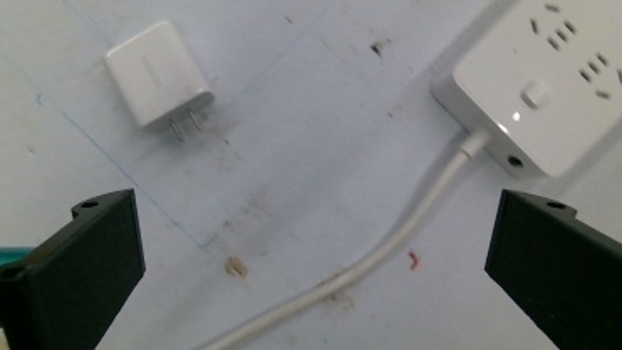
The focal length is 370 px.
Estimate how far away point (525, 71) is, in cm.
20.3
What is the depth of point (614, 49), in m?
0.20
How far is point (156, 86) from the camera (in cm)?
22.0
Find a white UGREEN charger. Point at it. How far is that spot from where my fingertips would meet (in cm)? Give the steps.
Where the fingertips would meet: at (312, 221), depth ≈ 11.4 cm
White UGREEN charger: at (160, 77), depth ≈ 22.0 cm
Forward = object depth - fingertip depth = 22.0 - 11.4 = 10.6 cm
Right of the fingertips ≈ -8.3 cm
Down from the fingertips ≈ -8.0 cm
Straight-line distance = √(forward² + right² + down²) = √(10.6² + (-8.3)² + (-8.0)²) = 15.7 cm
